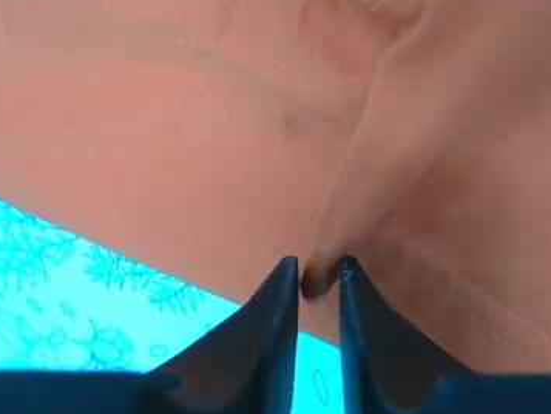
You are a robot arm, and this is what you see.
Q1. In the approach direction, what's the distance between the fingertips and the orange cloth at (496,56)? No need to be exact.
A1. approx. 0.03 meters

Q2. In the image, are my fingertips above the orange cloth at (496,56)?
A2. no

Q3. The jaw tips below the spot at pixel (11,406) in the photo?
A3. no

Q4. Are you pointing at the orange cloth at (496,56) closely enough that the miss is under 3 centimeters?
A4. no

